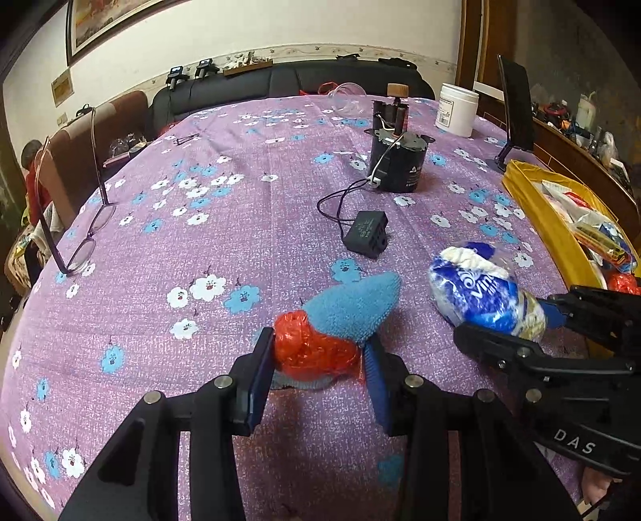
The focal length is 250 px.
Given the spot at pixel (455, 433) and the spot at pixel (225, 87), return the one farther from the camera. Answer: the spot at pixel (225, 87)
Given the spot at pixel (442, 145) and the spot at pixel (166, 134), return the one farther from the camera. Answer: the spot at pixel (166, 134)
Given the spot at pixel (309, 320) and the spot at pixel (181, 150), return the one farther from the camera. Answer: the spot at pixel (181, 150)
